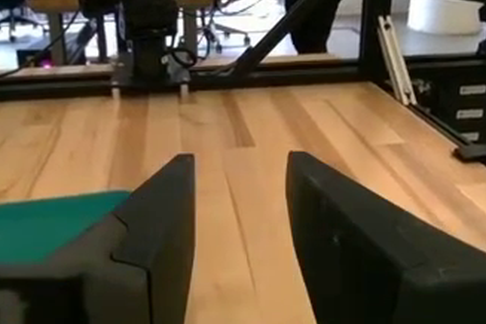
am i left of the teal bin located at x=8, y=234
No
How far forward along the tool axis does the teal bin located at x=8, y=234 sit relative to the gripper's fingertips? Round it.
19 centimetres
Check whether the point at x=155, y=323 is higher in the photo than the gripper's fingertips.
No
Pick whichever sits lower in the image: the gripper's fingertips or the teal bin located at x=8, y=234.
The teal bin located at x=8, y=234
